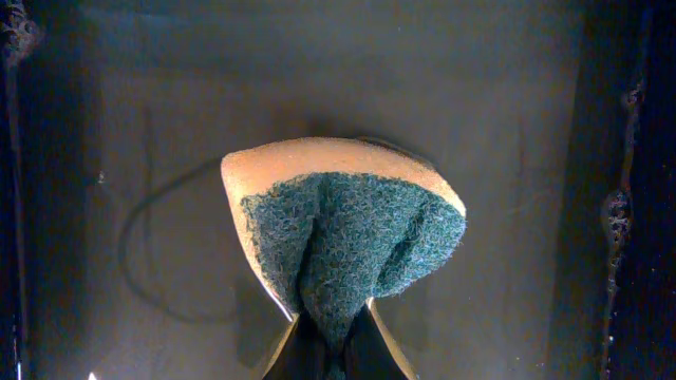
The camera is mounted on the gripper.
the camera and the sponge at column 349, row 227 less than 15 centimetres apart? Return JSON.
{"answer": true}
